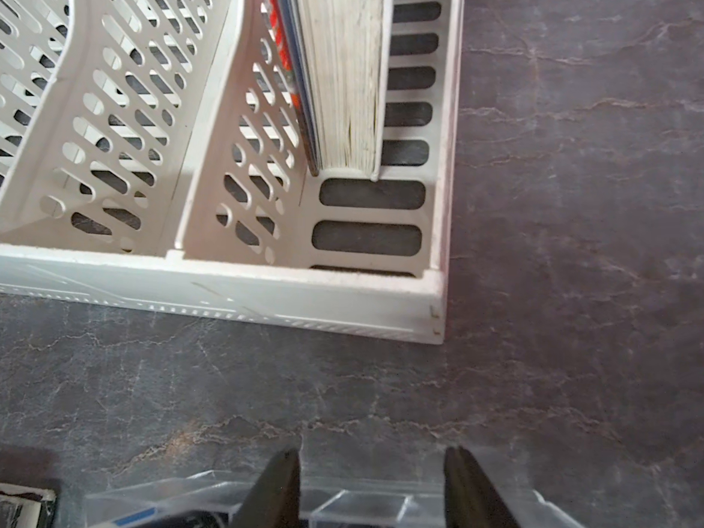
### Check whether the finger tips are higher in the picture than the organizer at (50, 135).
No.

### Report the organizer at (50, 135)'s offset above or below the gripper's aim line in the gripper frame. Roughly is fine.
It's 51mm up.

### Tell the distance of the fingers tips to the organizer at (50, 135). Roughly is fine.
Something like 173mm.

